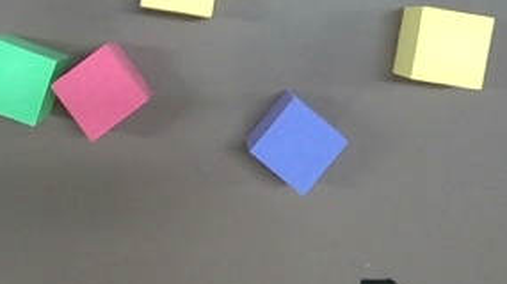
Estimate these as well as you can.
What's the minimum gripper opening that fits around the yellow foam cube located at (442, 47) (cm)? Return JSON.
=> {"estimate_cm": 7.3}
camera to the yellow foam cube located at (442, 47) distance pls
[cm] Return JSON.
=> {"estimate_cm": 57.1}
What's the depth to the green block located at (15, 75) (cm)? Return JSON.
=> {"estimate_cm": 57.5}
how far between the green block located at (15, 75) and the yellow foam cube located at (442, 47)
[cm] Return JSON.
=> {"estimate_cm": 35.6}
